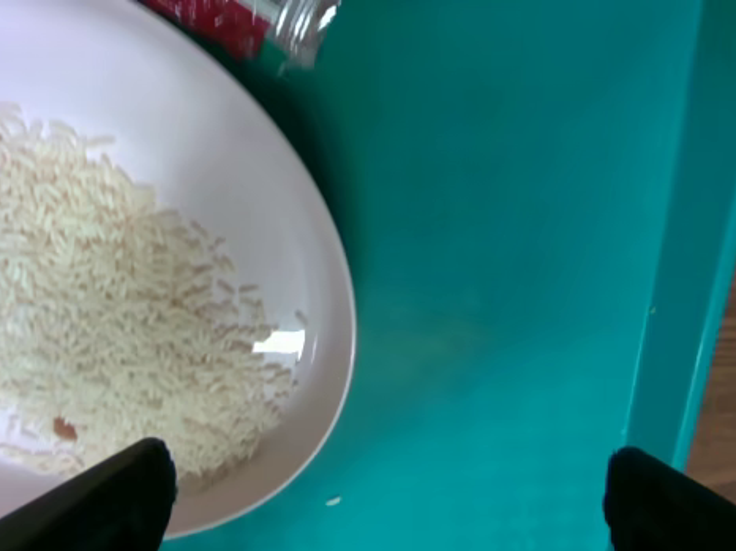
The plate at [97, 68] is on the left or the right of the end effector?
left
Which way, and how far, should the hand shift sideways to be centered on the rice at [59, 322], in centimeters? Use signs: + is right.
-10.0
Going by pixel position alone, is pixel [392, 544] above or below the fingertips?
below
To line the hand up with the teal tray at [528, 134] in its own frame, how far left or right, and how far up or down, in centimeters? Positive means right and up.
[4.0, 4.7]
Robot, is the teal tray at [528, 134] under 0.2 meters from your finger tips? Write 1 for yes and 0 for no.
1
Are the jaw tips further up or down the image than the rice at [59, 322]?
down
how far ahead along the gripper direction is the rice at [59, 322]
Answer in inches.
2.5
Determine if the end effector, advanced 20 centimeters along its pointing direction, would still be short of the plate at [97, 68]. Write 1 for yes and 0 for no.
0
